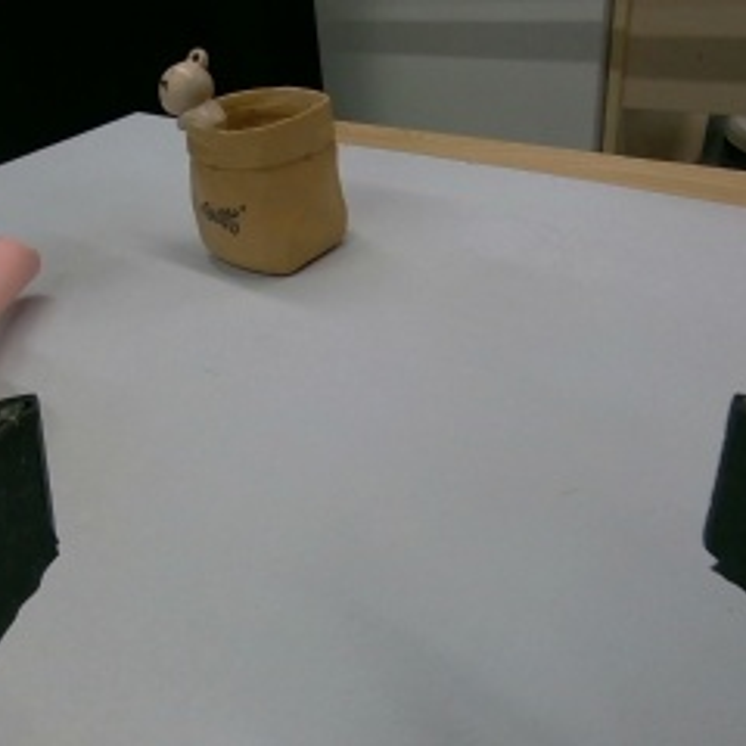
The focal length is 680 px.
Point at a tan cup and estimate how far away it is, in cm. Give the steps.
Position in the image: (265, 169)
Endpoints: (195, 192), (336, 171)
Size in pixels = √((336 - 195)² + (192 - 171)²) = 143 px
Real size ≈ 7.2 cm
Distance = focal length × real size / size in pixels = 680 × 7.2 / 143 = 34.2 cm
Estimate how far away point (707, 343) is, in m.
0.254
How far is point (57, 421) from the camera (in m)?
0.279
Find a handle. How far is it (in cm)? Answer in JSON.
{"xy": [7, 262], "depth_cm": 34.7}
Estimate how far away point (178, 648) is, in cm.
18.3
